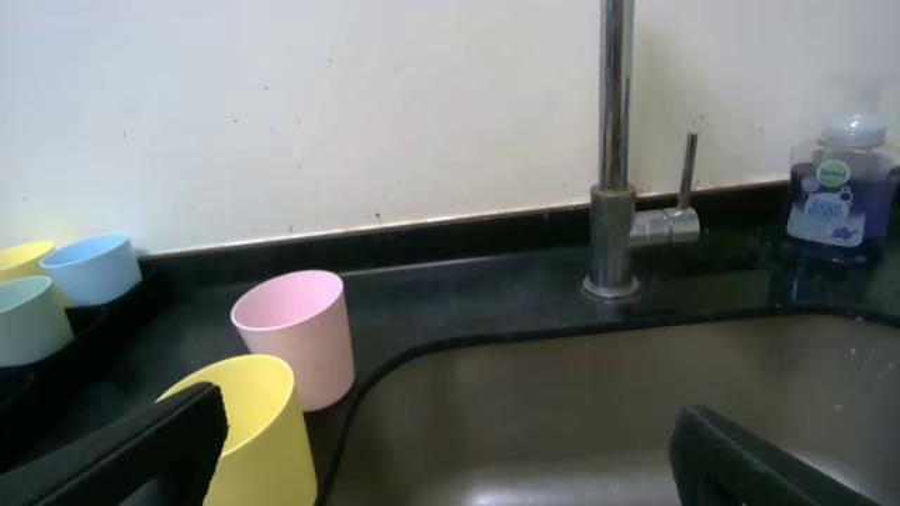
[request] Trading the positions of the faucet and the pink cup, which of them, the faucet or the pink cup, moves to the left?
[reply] The faucet
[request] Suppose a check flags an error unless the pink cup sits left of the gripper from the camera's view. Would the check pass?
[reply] Yes
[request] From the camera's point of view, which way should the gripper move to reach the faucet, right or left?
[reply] Right
